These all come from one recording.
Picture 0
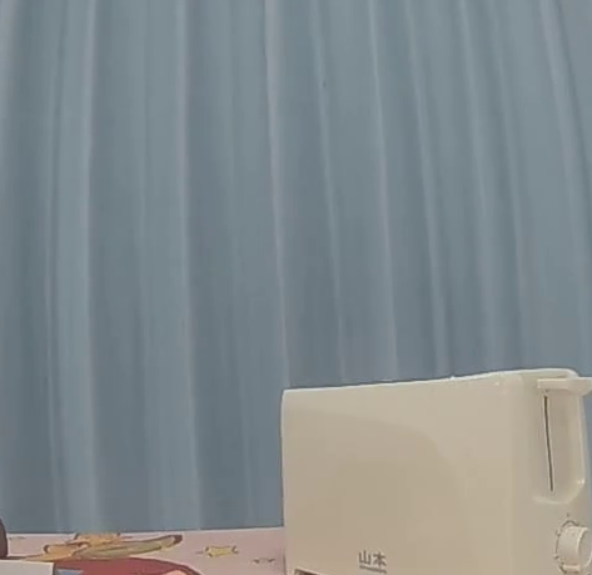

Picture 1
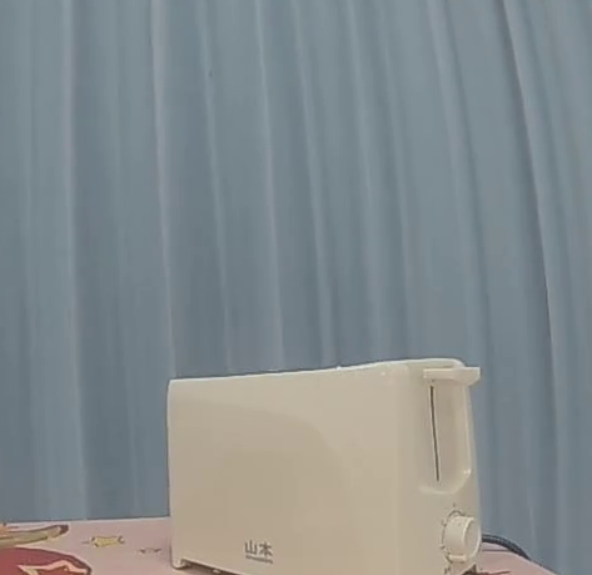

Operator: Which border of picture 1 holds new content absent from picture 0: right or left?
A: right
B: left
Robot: A
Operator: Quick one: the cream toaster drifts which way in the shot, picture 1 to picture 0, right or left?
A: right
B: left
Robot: A
